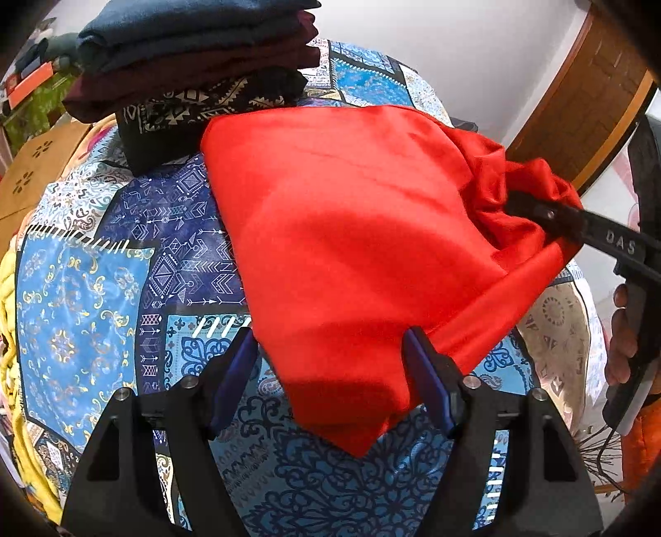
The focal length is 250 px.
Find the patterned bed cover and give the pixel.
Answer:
(83, 298)

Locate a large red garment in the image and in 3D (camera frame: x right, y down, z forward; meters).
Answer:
(364,231), at (0.015, -0.016, 0.113)

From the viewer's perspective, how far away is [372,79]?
0.48m

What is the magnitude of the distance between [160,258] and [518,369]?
0.29 m

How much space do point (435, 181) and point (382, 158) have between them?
0.04 m

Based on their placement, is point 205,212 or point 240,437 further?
point 205,212

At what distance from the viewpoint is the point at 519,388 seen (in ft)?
0.40

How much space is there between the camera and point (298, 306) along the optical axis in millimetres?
104

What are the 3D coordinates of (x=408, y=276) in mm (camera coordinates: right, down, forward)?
(36, 5, 113)

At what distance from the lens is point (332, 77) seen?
43.3 cm

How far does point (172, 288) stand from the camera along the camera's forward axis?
15.8 cm

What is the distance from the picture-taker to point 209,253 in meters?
0.17

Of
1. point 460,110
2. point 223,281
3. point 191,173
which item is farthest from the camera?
point 460,110

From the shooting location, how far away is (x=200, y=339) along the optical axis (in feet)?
0.45

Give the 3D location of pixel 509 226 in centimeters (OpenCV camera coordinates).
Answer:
(11.5, -2.6, 13.2)

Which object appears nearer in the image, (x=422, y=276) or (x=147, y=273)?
(x=422, y=276)

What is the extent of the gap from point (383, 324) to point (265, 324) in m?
0.05

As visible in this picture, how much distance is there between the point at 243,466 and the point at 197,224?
0.17 m

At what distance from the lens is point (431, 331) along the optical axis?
108 millimetres
